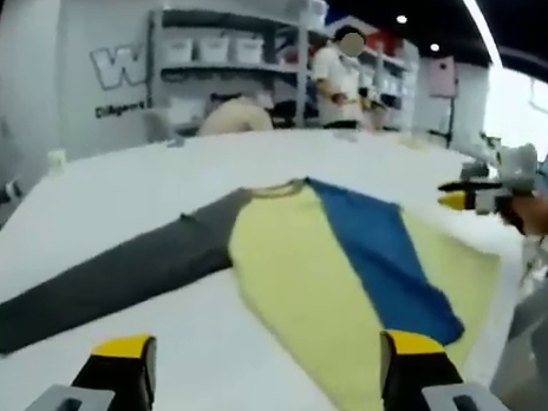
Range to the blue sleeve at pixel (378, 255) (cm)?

30.6 cm

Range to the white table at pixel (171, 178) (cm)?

54.6 cm

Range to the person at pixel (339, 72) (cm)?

168.7 cm

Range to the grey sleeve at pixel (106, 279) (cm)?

23.3 cm

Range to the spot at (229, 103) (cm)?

165.4 cm

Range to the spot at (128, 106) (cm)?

213.2 cm

